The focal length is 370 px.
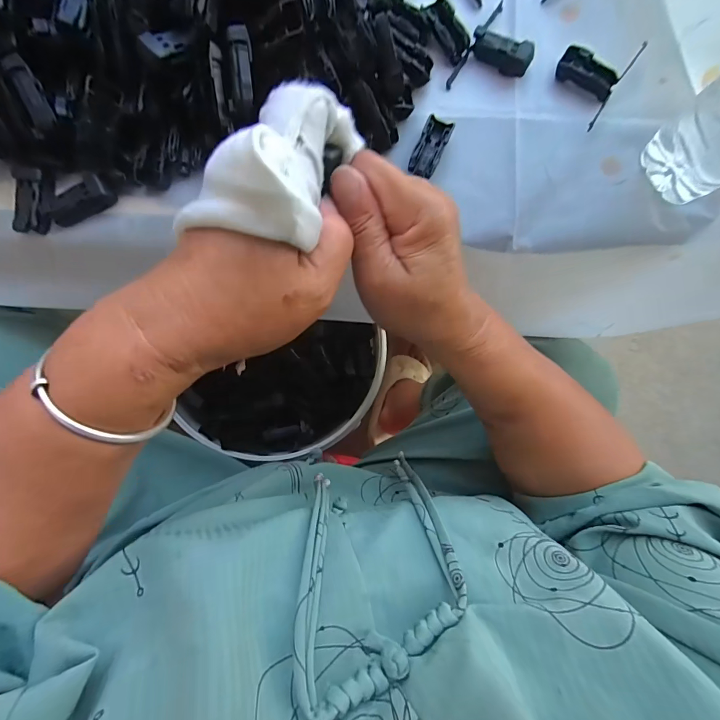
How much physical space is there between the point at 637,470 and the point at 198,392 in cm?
43.3

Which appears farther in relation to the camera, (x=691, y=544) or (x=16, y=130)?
(x=16, y=130)

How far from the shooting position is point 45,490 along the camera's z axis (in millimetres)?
156

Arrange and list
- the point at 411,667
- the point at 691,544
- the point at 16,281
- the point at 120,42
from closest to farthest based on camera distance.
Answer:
the point at 411,667, the point at 691,544, the point at 120,42, the point at 16,281

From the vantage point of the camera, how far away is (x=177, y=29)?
238 millimetres

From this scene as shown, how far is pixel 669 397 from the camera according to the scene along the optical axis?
2.751ft

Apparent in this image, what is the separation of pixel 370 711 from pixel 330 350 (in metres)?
0.36

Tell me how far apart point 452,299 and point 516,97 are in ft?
0.71

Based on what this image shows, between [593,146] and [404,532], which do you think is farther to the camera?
[593,146]

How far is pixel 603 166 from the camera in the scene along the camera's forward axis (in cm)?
29.2

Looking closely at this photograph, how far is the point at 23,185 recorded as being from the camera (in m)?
0.26

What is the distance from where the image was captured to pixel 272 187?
126 mm

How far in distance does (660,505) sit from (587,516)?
40 mm

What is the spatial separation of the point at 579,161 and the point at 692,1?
140 mm

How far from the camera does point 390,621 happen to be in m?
0.17

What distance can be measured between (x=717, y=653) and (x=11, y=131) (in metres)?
0.49

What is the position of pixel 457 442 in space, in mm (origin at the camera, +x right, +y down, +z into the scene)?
(92, 79, 353)

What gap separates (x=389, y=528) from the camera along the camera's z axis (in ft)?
0.69

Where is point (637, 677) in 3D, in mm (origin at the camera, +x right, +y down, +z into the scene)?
(109, 124, 145)

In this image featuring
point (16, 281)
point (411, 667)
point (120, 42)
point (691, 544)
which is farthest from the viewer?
point (16, 281)

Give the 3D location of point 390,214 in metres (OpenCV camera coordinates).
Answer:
(0.015, -0.070, 0.178)

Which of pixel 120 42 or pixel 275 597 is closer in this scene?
pixel 275 597

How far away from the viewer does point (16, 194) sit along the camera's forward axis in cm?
26.4
